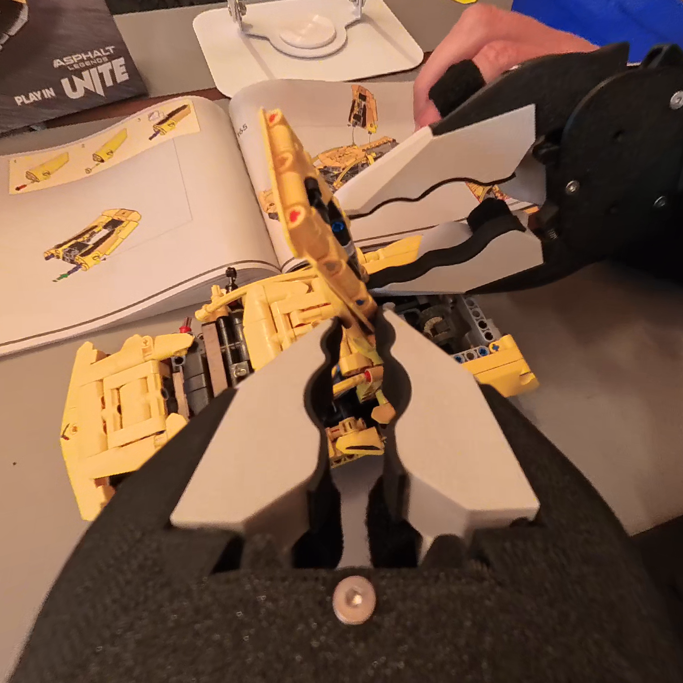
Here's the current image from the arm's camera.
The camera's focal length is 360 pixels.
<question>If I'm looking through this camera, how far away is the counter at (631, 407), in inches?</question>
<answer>9.1 inches.</answer>
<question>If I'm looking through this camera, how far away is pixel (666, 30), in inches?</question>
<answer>10.8 inches.</answer>
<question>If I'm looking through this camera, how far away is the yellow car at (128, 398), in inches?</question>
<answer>7.7 inches.</answer>
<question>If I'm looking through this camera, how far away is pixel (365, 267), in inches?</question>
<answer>8.8 inches.</answer>
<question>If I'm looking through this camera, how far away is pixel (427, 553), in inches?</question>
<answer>2.3 inches.</answer>
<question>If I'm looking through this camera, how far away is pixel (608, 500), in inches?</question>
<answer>8.1 inches.</answer>
